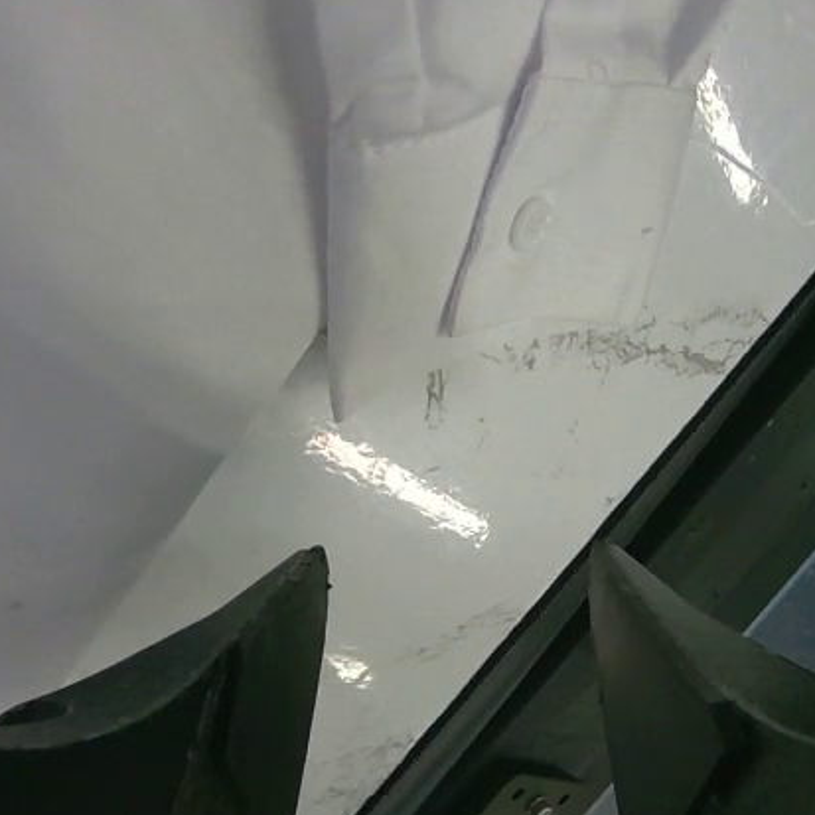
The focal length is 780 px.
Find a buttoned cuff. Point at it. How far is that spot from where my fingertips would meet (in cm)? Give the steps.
Where the fingertips would meet: at (454, 563), depth ~ 14.9 cm
Buttoned cuff: at (531, 225), depth ~ 15.6 cm
Ahead = object depth - fingertip depth = 15.6 - 14.9 = 0.7 cm
Right of the fingertips ~ 1.6 cm
Down from the fingertips ~ -6.7 cm
Distance = sqrt(ahead**2 + right**2 + down**2) = sqrt(0.7**2 + 1.6**2 + (-6.7)**2) = 6.9 cm
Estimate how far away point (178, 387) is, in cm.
14.4
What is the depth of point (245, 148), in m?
0.128
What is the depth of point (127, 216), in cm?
12.3
